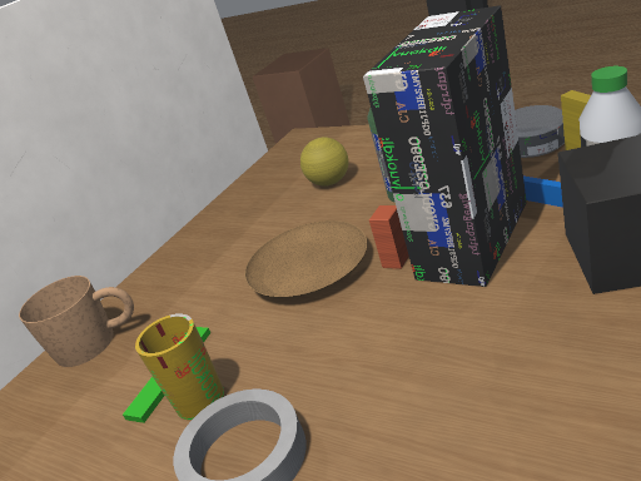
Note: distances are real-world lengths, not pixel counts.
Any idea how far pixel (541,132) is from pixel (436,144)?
29 centimeters.
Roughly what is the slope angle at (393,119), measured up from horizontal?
90°.
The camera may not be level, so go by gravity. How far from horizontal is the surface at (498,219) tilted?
90°.
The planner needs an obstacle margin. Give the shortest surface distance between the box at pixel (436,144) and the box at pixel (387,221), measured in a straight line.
2 centimeters.
